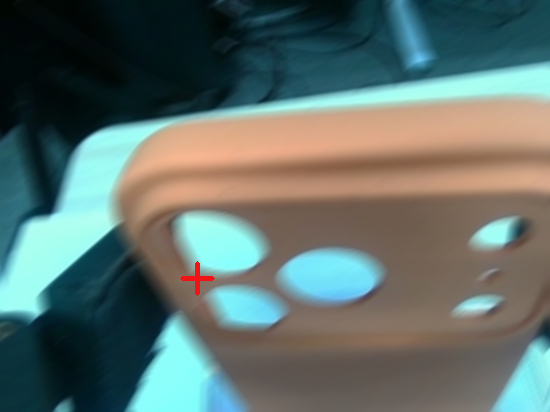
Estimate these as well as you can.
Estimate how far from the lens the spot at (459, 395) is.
The depth is 4 in.
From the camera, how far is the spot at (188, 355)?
Estimated at 8 in.
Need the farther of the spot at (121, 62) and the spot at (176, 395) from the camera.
Looks like the spot at (121, 62).
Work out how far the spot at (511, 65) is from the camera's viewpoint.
Its depth is about 47 in.
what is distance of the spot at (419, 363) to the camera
Roughly 3 in.
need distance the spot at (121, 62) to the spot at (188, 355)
I'd say 45 in.
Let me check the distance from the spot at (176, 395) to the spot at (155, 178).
Looks like 7 in.
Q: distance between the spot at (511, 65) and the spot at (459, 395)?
I get 55 in.
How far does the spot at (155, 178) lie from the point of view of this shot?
2 in from the camera.
